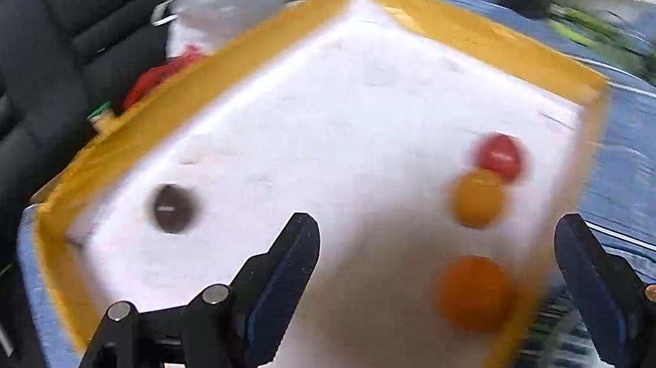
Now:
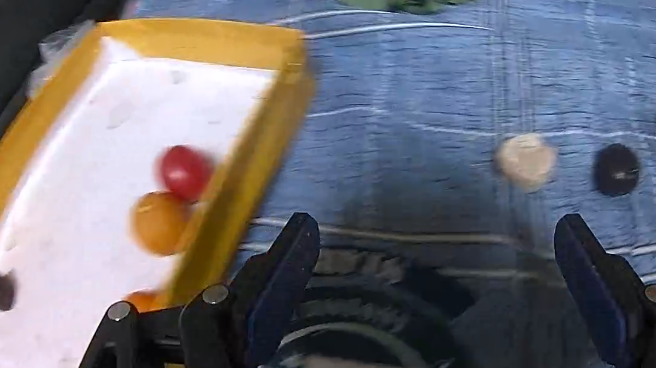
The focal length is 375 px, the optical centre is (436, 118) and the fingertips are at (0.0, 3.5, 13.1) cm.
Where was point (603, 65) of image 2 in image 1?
out of view
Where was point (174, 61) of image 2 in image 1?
[443, 47]
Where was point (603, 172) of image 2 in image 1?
out of view
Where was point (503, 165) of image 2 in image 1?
out of view
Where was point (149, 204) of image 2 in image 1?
[482, 180]
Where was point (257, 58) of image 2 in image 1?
[549, 81]
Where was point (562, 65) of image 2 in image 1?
out of view
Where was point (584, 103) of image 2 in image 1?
out of view
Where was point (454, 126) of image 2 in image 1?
out of view
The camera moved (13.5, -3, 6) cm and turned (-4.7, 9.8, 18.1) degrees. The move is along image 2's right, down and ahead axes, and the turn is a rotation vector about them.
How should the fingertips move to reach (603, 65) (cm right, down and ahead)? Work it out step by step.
Match in image 1: out of view, so can't triangulate
Depth by eye ≈ 21.1 cm
Right of the camera ≈ 10.1 cm
Down from the camera ≈ -3.2 cm
Offset = (right, down, depth) - fingertips = (10.1, -3.2, 21.1) - (0.0, 3.5, 13.1) = (10.1, -6.7, 8.0) cm
Between the fingers? no
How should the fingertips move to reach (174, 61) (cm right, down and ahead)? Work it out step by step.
Match in image 1: (443, 47)
Lens distortion: too large to triangulate
Depth by eye ≈ 23.7 cm
Right of the camera ≈ -20.3 cm
Down from the camera ≈ -4.4 cm
Offset = (right, down, depth) - fingertips = (-20.3, -4.4, 23.7) - (0.0, 3.5, 13.1) = (-20.3, -7.9, 10.6) cm
Between the fingers? no
